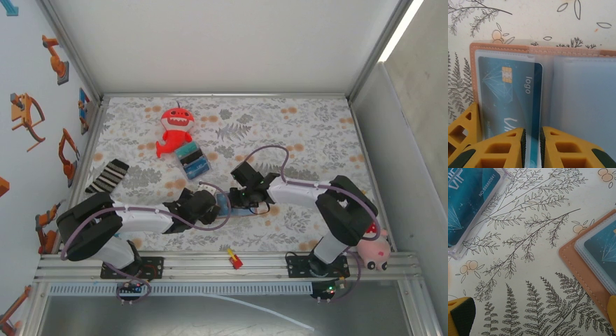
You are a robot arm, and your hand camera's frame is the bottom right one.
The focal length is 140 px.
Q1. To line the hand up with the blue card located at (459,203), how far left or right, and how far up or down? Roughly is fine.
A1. 75 mm left / 59 mm up

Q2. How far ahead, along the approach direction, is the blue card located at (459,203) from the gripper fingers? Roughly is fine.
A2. Approximately 61 mm

